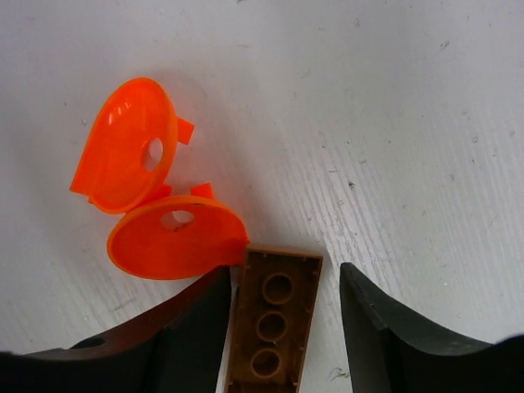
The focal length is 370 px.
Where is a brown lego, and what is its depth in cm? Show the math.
Location: (274, 305)
Edge pixels: (234, 319), (308, 333)
Apparent size = √((308 − 234)² + (333 − 319)²) = 75 px
True size ≈ 3.2 cm
Distance from the camera = focal length × true size / apparent size = 370 × 3.2 / 75 = 15.8 cm
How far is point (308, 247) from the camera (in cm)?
15.8
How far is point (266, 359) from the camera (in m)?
0.153
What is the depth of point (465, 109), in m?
0.162
